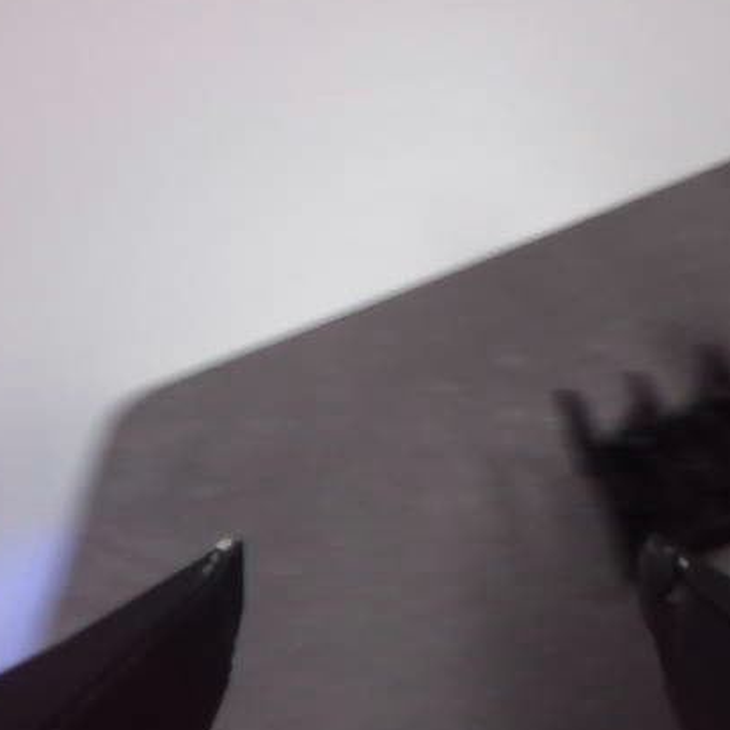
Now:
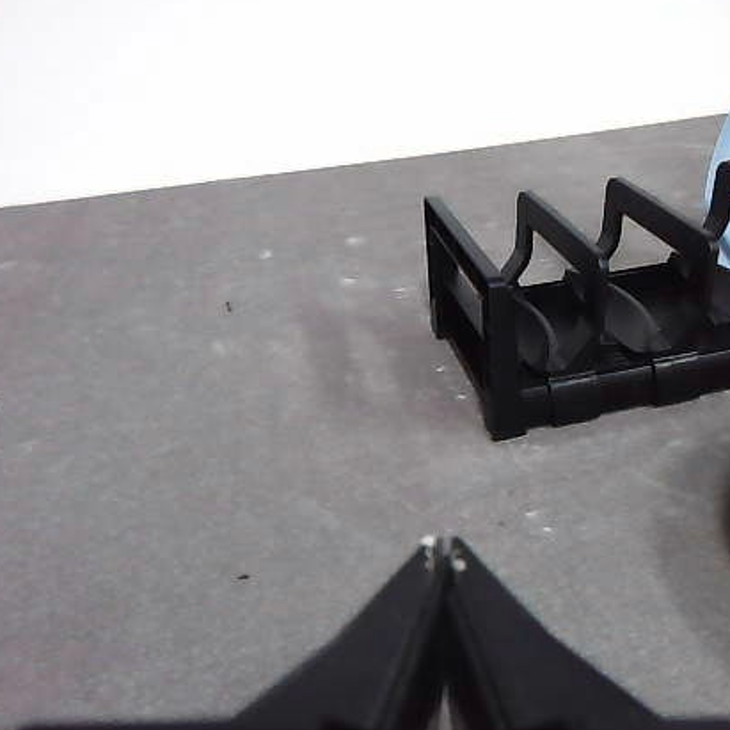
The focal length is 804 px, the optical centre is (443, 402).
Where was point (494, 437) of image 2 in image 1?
[625, 581]
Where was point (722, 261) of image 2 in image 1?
out of view
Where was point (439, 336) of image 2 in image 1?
[580, 471]
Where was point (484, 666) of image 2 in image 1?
on the gripper
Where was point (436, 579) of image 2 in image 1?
on the gripper
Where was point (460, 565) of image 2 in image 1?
on the gripper
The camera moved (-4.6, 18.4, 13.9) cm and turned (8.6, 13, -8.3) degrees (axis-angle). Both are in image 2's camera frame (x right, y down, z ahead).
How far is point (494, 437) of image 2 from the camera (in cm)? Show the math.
Same point in image 1: (625, 581)
Lens distortion: small
With the camera's turn undone = (625, 581) rotated by (-8.6, -13, 8.3) degrees = (407, 720)
Parallax in y = 720 - 437 = 283 px
Pixels from centre = 720 - 402 = 318 px
Depth = (focal length · move down - pixels from centre · move ahead) / parallax = (804 · 18.4 - 318 · 13.9) / 283 = (14793.6 - 4420.2) / 283 = 10373.4 / 283 = 36.7 cm
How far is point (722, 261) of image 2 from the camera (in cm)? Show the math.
Same point in image 1: out of view, so can't triangulate
Estimated depth ≈ 46.9 cm
